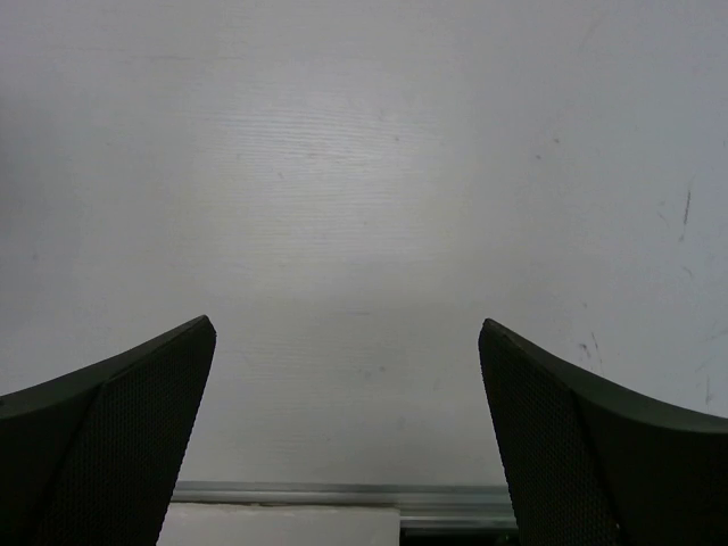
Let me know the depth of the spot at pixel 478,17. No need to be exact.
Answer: 0.40 meters
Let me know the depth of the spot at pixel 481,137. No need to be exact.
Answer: 0.40 meters
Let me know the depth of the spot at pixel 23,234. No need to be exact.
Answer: 0.40 meters
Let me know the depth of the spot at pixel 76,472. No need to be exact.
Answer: 0.08 meters
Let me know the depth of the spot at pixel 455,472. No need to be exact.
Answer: 0.40 meters
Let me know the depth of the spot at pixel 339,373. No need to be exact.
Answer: 0.40 meters
